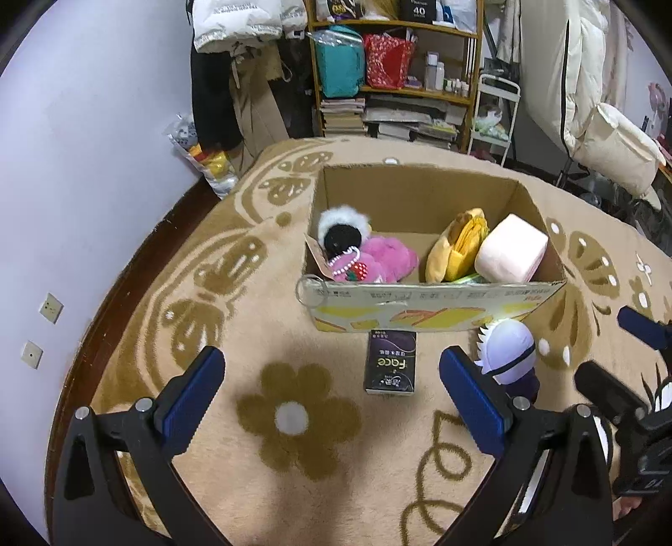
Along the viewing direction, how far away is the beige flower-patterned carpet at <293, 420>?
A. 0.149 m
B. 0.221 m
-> B
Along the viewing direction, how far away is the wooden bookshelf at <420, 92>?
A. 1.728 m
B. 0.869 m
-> B
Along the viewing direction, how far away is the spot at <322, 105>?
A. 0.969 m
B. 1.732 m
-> A
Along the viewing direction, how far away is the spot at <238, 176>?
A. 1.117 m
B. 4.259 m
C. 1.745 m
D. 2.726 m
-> A
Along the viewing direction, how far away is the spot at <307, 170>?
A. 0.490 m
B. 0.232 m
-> A
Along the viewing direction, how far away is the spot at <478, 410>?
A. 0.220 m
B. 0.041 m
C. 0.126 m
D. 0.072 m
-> D
